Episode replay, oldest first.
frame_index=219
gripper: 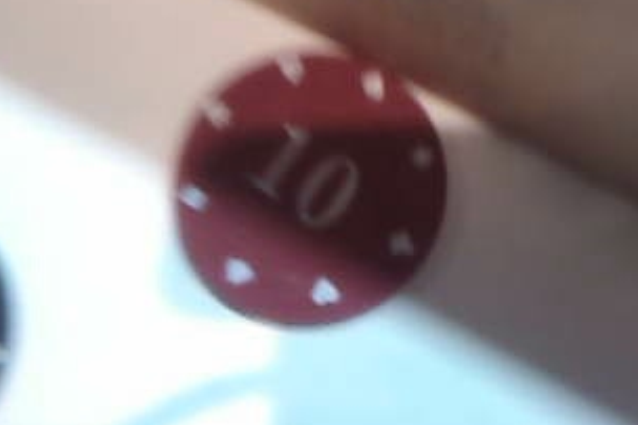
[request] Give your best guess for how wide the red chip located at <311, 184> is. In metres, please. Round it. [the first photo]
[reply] Roughly 0.04 m
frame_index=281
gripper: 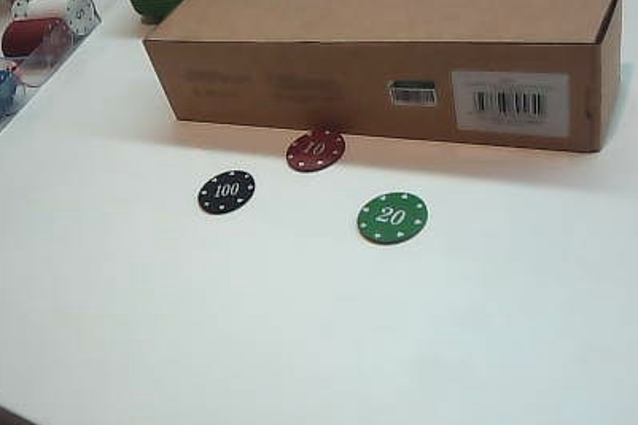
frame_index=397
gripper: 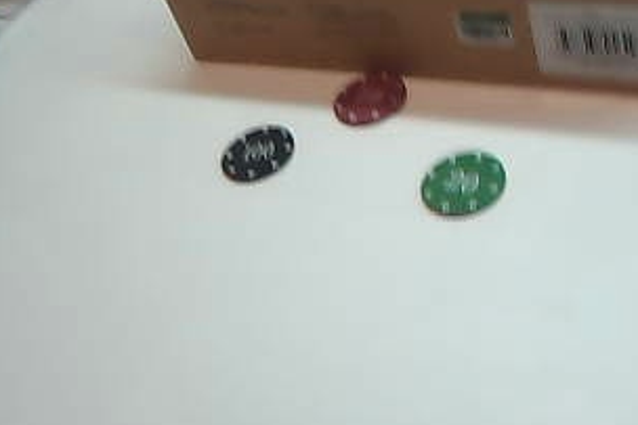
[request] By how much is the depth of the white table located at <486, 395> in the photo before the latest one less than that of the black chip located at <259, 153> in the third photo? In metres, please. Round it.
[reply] 0.17 m
